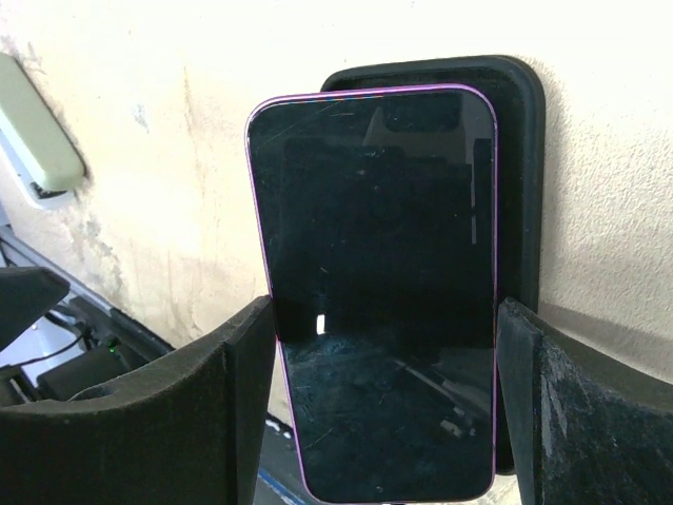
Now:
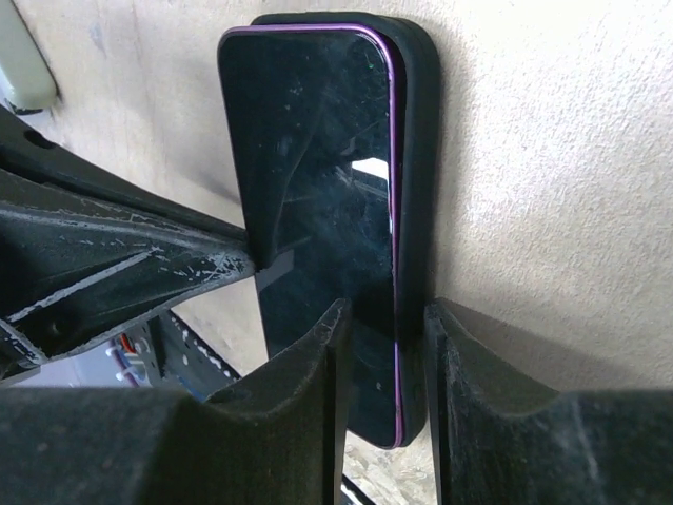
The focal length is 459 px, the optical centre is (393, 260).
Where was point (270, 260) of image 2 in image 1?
moved
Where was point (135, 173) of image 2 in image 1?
[177, 241]
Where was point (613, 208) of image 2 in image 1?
out of view
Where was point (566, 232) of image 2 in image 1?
out of view
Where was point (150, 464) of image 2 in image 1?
on the gripper
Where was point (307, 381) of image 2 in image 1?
on the gripper
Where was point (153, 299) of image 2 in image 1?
moved
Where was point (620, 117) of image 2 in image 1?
out of view
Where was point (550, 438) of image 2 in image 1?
on the gripper
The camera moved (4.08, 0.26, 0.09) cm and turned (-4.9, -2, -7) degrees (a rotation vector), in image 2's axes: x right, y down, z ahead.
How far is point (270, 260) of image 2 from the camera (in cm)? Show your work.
Match in image 1: it moved, so can't triangulate
Depth ≈ 17.3 cm
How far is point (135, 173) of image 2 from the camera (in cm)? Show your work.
Match in image 1: (177, 241)
Lens distortion: small
Without the rotation = (177, 241) rotated by (4.9, 2, 7) degrees = (201, 177)
Parallax in x = 201 - 135 = 66 px
Pixels from centre = 201 - 393 = -192 px
Depth = (focal length × move right - pixels from centre × move ahead) / parallax = (459 × 4.08 - (-192) × 0.09) / 66 = (1872.72 - (-17.28)) / 66 = 1890 / 66 = 28.6 cm
